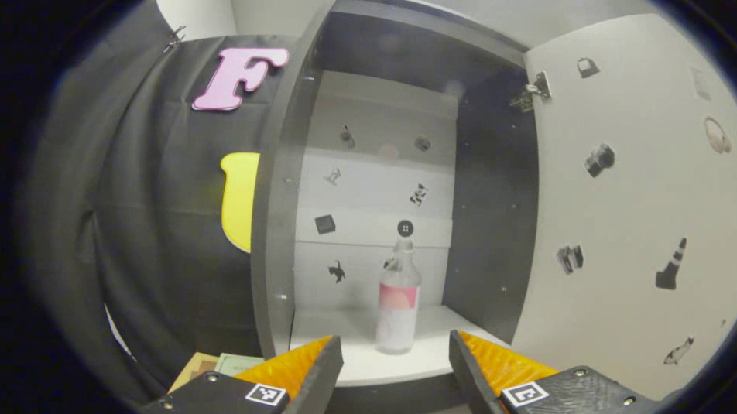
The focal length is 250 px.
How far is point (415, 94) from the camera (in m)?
0.563
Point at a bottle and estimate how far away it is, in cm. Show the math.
Pixel: (402, 277)
Opposite edges: (379, 295), (419, 298)
Apparent size = sqrt((419 - 379)^2 + (298 - 295)^2) = 40 px
True size ≈ 5.7 cm
Distance = focal length * true size / apparent size = 250 * 5.7 / 40 = 35.6 cm
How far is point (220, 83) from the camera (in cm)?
57.4
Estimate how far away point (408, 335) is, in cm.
33.8
